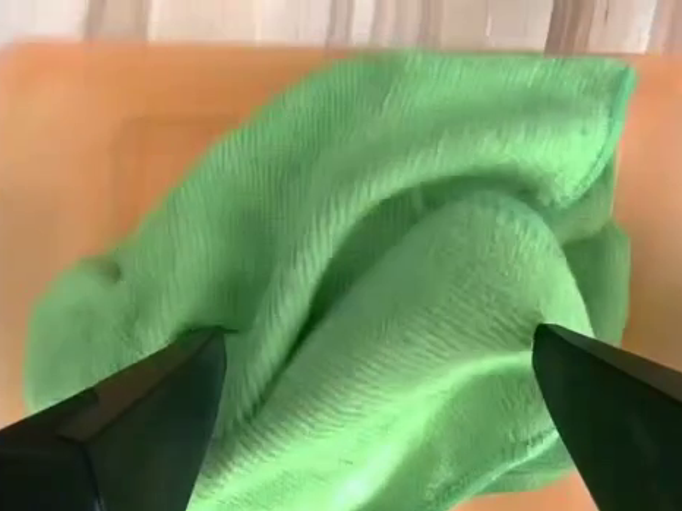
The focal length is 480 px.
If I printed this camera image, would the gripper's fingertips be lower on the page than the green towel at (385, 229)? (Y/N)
Y

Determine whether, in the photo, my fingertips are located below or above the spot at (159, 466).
above

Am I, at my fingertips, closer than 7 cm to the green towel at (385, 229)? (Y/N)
Y

